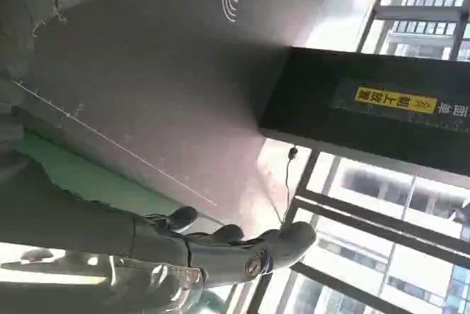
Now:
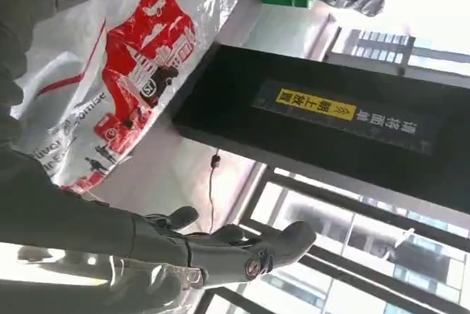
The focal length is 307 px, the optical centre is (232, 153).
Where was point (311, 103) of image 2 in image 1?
[390, 99]
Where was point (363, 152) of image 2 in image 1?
[447, 144]
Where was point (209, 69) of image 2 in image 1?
[284, 72]
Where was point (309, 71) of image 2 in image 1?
[385, 67]
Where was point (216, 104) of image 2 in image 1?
[297, 106]
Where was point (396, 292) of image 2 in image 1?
[464, 254]
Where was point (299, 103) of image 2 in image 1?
[377, 100]
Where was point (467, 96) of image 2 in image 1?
out of view
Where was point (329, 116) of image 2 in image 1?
[409, 111]
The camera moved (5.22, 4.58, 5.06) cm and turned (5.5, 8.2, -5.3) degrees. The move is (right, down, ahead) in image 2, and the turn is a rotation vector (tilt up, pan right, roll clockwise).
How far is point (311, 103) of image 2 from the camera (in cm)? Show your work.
Same point in image 1: (390, 99)
Lens distortion: small
With the camera's turn undone = (390, 99) rotated by (-5.5, -8.2, 5.3) degrees = (339, 143)
Shift in y = 143 - 103 = 40 px
Pixels from centre = 143 - 153 = -10 px
Depth = (focal length * move down - pixels from centre * move ahead) / shift = (307 * 4.58 - (-10) * 5.06) / 40 = (1406.06 - (-50.6)) / 40 = 1456.66 / 40 = 36.4 cm
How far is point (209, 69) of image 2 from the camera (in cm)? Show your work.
Same point in image 1: (284, 72)
Lens distortion: small
With the camera's turn undone = (284, 72) rotated by (-5.5, -8.2, 5.3) degrees = (245, 107)
Shift in y = 107 - 69 = 38 px
Pixels from centre = 107 - 153 = -46 px
Depth = (focal length * move down - pixels from centre * move ahead) / shift = (307 * 4.58 - (-46) * 5.06) / 38 = (1406.06 - (-232.76)) / 38 = 1638.82 / 38 = 43.1 cm
